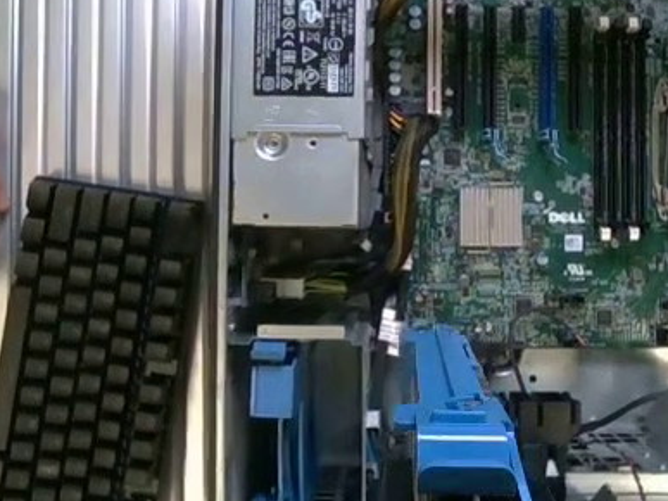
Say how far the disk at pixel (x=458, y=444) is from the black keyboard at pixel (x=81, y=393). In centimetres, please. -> Roughly 43.5 cm in a straight line.
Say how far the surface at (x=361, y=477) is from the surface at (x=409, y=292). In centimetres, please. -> Roughly 13.2 cm in a straight line.
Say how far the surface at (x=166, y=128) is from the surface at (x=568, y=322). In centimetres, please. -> Roughly 32.5 cm in a straight line.
